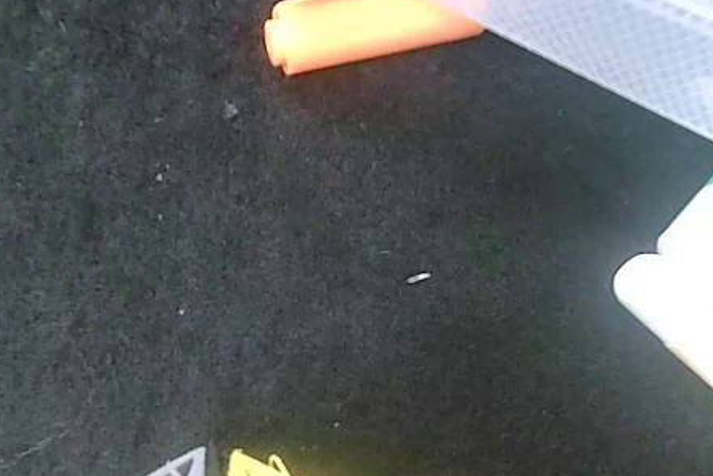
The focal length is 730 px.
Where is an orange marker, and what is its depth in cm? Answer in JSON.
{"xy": [366, 24], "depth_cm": 14.2}
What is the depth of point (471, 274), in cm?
14.2
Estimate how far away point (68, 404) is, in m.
0.140
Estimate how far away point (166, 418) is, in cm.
14.0
